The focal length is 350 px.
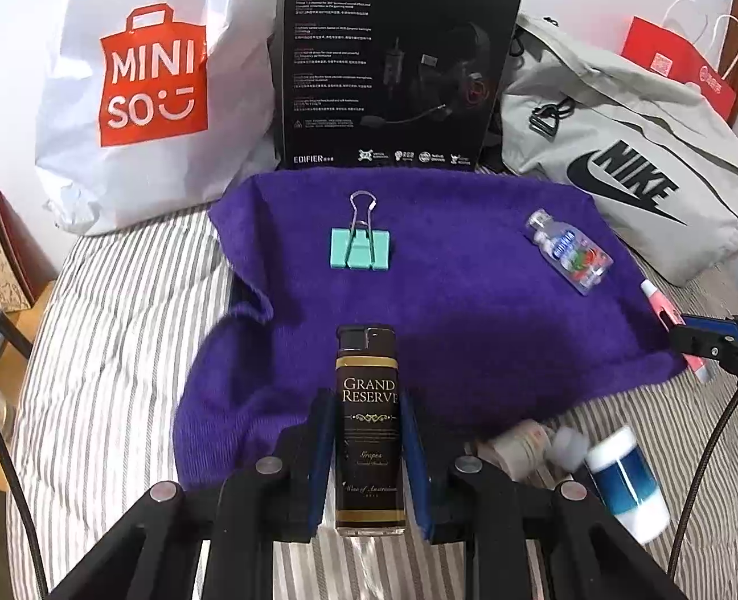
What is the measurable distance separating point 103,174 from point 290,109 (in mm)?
173

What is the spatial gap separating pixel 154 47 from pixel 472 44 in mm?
262

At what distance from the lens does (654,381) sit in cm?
20.8

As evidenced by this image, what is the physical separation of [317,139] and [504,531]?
33.2cm

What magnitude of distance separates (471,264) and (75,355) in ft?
1.026

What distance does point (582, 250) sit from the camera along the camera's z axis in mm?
249

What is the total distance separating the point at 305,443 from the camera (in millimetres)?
85

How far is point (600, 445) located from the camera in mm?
161

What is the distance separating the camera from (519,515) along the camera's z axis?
0.184 ft

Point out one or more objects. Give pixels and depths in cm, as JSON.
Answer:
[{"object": "black headset box", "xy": [389, 68], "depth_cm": 26.1}, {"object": "striped bed", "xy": [115, 341], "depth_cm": 20.0}, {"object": "grey Nike bag", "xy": [628, 164], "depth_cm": 26.2}, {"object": "mint binder clip", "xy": [360, 247], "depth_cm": 24.6}, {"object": "tape roll", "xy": [517, 444], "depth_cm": 15.7}, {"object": "Miniso bag", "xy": [144, 68], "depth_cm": 15.8}]

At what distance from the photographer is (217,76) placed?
189mm

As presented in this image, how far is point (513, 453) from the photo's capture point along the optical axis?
154 mm

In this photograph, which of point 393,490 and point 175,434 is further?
point 175,434

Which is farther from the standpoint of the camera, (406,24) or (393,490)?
(406,24)

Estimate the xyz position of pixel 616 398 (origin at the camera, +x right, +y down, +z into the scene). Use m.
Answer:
(0.185, 0.071, 0.205)

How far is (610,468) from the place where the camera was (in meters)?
0.149

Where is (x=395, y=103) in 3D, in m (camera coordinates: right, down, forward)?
(0.025, -0.184, 0.291)
